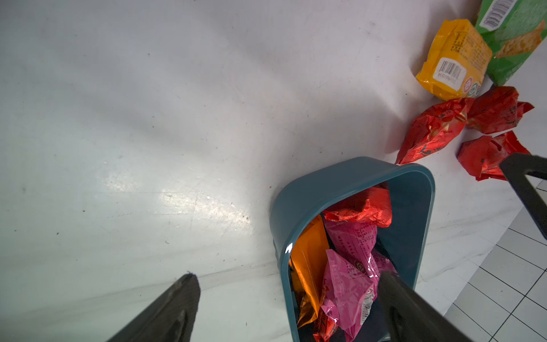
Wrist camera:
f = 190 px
For my depth test, please say which of the surface at <63, 25> and the surface at <162, 266> is the farther object.
(1) the surface at <162, 266>
(2) the surface at <63, 25>
Answer:
1
How far would I have to move to get from the surface at <135, 131> to the surface at <317, 305> in a straight line?
(1) 21.4cm
(2) 3.3cm
(3) 6.2cm
(4) 11.5cm
Answer:
1
From this vantage point, how far off is the surface at <408, 261>?
(1) 5.3cm
(2) 11.1cm
(3) 23.0cm
(4) 2.6cm
Answer:
3
Depth ordering question: the surface at <317, 305> in front of the surface at <135, 131> relative to the camera?
(1) No
(2) Yes
Answer:
1
How far away from the viewer does the surface at <131, 316> sit?
(1) 28.8cm
(2) 17.3cm
Answer:
2
Estimate the distance from the camera to the surface at <262, 226>.
(1) 19.7cm
(2) 38.9cm
Answer:
1
The surface at <131, 316> and the surface at <408, 261>: distance?
(1) 17.0cm
(2) 29.6cm
Answer:
2
